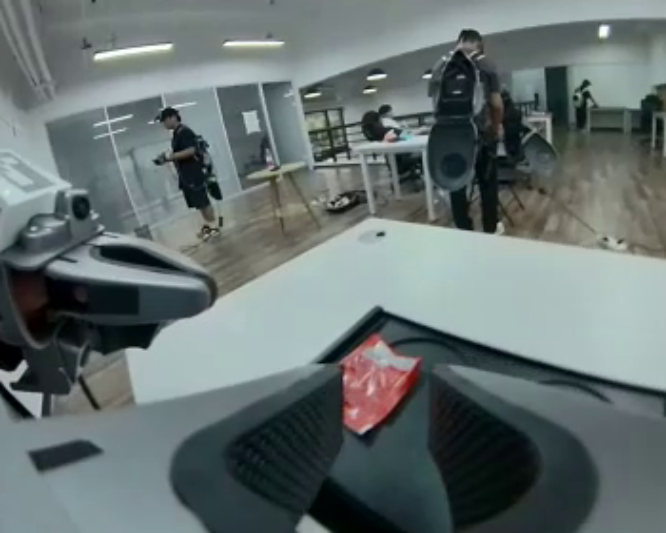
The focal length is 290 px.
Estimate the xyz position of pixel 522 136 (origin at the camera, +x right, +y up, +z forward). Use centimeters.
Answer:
(195.2, 134.3, 239.0)

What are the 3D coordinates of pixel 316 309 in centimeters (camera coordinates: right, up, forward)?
(-2.4, -6.3, 43.0)

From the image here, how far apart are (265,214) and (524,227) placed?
3232mm

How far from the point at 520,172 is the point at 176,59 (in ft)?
19.074

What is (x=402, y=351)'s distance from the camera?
8.85 inches

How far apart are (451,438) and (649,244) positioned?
2.407 meters

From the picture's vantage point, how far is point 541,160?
248.5cm

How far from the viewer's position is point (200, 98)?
4652 mm

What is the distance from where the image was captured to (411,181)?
144.77 inches

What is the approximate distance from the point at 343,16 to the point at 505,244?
546.4 centimetres

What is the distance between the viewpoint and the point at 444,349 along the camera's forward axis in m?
0.213

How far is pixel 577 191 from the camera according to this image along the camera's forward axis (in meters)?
2.268

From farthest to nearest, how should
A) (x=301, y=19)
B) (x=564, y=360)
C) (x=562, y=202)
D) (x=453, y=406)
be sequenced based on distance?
(x=301, y=19), (x=562, y=202), (x=564, y=360), (x=453, y=406)

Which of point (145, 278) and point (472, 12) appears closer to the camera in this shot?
point (145, 278)

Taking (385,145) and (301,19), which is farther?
(301,19)

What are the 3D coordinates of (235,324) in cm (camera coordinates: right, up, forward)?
(-15.1, -9.0, 44.6)

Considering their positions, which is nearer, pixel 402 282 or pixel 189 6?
pixel 402 282

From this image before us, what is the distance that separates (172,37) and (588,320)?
628.6cm

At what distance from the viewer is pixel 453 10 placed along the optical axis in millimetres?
2916

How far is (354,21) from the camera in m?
3.849

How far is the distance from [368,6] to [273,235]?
13.175 feet

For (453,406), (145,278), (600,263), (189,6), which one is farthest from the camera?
(189,6)

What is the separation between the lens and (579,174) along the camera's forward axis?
8.730 ft
